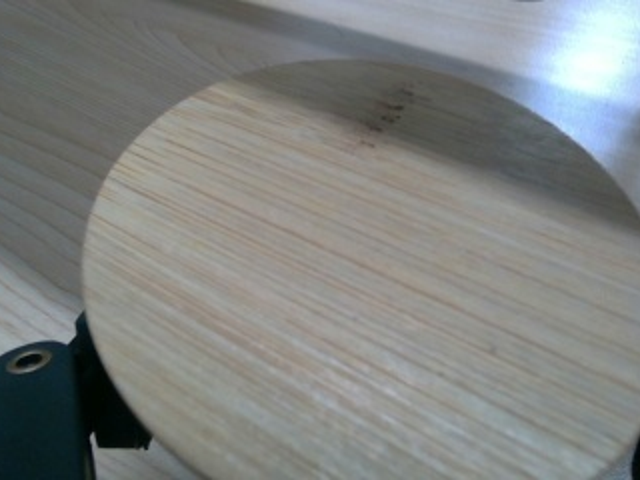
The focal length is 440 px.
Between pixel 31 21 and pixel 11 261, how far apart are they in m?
0.199

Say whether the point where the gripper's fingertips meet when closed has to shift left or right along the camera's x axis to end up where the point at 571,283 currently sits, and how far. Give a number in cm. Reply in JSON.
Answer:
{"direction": "right", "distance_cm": 2.3}

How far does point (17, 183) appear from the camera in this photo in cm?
17.5

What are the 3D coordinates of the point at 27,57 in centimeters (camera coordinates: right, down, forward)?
(-16.6, -10.4, 23.7)

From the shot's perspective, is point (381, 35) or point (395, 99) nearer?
point (395, 99)

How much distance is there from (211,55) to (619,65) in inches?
9.06

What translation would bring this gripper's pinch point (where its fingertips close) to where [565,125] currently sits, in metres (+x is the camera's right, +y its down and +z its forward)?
(0.114, -0.062, 0.101)

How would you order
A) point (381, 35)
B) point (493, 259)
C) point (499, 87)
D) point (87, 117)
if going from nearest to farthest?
point (493, 259) < point (87, 117) < point (499, 87) < point (381, 35)

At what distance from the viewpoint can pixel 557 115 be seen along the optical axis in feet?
0.717

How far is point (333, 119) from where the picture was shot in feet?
0.198

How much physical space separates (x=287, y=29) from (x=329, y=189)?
24.6 centimetres

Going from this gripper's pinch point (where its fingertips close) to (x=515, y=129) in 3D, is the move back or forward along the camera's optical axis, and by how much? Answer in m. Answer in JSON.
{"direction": "back", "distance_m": 0.053}

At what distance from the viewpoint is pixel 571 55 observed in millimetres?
257

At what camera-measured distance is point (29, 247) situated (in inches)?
6.06

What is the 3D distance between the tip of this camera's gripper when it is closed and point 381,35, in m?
0.202

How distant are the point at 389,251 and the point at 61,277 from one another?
0.456 ft

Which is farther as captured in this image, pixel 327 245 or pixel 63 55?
pixel 63 55

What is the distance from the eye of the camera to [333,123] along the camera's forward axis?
0.197ft

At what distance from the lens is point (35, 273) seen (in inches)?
5.80

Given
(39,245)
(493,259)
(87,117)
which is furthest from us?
(87,117)

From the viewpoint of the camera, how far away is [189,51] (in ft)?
0.807

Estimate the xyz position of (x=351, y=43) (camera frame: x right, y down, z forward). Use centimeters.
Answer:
(1.8, -11.6, 25.7)

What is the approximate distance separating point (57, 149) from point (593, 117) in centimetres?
25.5

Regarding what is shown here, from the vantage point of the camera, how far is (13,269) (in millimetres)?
148

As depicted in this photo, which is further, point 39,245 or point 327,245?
point 39,245

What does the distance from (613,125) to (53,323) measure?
0.833ft

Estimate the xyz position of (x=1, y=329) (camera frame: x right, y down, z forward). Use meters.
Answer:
(-0.102, 0.029, 0.133)
